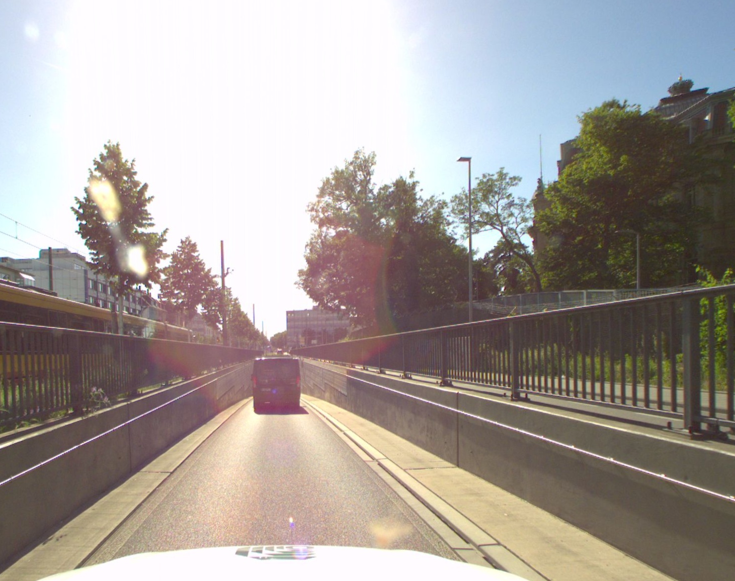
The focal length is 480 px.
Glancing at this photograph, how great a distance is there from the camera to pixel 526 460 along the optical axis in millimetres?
5441

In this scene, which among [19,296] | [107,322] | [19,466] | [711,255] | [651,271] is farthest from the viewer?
[711,255]

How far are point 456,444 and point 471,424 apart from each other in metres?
0.66

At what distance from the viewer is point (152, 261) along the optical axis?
11430 mm

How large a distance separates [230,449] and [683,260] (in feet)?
164

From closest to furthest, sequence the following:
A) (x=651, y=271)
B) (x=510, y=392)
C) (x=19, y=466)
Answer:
(x=19, y=466) → (x=510, y=392) → (x=651, y=271)

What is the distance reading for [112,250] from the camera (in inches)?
437

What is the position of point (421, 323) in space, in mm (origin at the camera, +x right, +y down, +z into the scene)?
(3875, 2571, 39336)

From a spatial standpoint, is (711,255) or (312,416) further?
(711,255)

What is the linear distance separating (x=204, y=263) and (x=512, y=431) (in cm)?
1815

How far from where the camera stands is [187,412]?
1080 centimetres

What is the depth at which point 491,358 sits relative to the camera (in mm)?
6892

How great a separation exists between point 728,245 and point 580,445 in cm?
4829

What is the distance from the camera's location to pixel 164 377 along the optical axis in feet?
31.9

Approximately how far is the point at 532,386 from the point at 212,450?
18.6 ft

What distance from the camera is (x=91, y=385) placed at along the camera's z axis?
5633 millimetres

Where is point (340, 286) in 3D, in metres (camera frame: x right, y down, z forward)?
(-3.06, -0.40, 51.11)

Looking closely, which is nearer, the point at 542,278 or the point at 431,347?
the point at 431,347

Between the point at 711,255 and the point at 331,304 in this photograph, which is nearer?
the point at 711,255

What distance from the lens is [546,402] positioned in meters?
5.86

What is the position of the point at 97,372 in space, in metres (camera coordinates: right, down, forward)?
(-3.67, 1.05, 5.92)

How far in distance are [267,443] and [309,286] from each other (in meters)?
49.8

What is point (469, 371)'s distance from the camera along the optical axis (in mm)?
7546
